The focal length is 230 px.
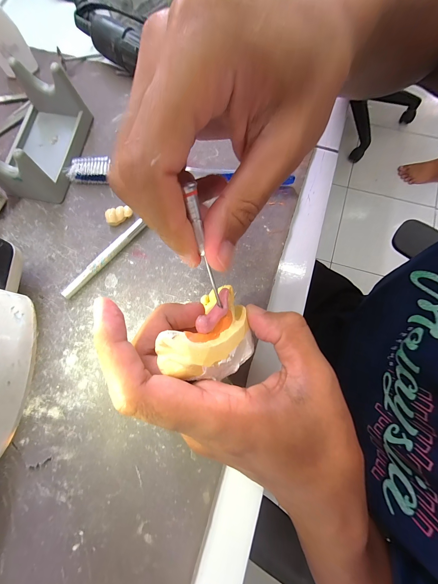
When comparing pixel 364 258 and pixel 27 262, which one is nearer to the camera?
pixel 27 262

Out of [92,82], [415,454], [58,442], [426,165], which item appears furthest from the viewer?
[426,165]

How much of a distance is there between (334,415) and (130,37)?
0.332m

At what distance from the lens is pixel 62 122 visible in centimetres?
21.9

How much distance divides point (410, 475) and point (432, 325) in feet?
0.449

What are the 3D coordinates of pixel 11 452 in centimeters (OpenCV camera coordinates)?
(-14.1, 11.0, 13.7)

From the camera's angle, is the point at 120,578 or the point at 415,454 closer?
the point at 120,578

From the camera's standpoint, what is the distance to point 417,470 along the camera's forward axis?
0.188 metres

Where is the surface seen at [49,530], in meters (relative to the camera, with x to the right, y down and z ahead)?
(-0.110, 0.154, 0.126)

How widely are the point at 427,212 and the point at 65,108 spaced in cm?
141.7

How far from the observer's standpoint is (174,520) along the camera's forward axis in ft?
0.439

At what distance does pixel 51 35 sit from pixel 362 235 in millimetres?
1167

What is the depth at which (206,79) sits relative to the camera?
0.078 meters

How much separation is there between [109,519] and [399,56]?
38.9 cm

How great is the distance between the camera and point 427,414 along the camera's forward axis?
20.0 centimetres

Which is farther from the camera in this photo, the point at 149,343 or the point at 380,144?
the point at 380,144

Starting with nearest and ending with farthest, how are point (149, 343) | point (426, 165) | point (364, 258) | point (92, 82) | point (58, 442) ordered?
1. point (149, 343)
2. point (58, 442)
3. point (92, 82)
4. point (364, 258)
5. point (426, 165)

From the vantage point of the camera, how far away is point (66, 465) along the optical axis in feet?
0.457

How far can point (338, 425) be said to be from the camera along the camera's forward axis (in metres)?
0.109

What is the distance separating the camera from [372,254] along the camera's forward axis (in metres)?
1.063

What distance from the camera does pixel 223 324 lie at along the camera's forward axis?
12.1 cm

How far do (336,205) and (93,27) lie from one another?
1154 mm

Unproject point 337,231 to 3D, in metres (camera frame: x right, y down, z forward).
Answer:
(0.523, -0.252, 1.113)
